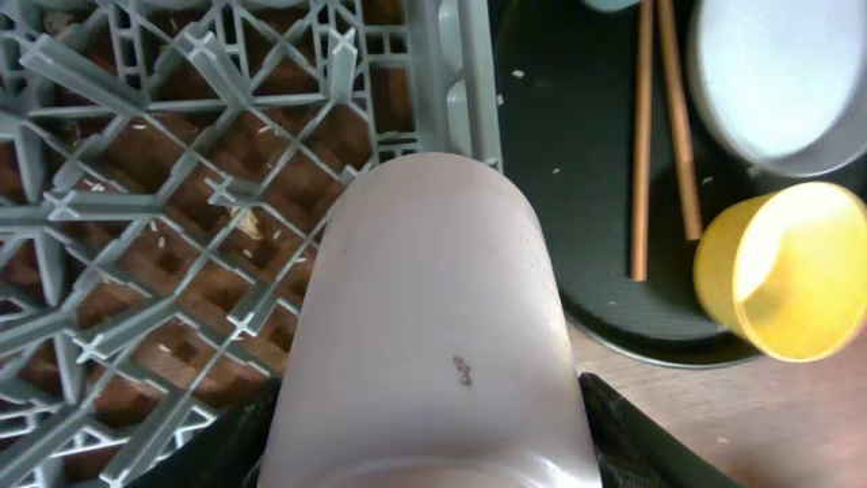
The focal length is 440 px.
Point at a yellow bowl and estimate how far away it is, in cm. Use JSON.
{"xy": [780, 258], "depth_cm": 33.7}
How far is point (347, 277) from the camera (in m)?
0.091
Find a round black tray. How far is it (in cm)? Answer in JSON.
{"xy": [566, 42], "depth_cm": 28.9}
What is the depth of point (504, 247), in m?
0.097
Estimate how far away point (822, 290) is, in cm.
32.1
